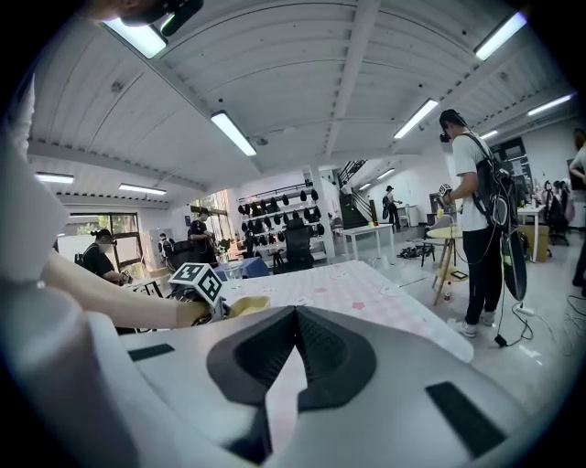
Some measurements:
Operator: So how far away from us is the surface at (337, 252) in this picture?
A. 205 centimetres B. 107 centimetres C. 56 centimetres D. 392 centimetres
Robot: D
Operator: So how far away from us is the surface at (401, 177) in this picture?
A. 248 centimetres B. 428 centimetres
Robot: B
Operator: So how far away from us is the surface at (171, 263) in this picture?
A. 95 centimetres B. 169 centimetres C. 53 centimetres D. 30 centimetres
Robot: B
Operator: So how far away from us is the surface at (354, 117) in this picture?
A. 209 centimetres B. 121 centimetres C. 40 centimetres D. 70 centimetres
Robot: A
